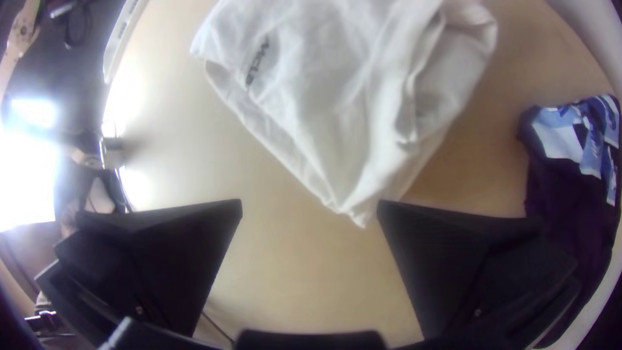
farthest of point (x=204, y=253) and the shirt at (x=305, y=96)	the shirt at (x=305, y=96)
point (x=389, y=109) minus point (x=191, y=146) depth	-15.3 cm
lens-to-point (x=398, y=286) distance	19.4 cm
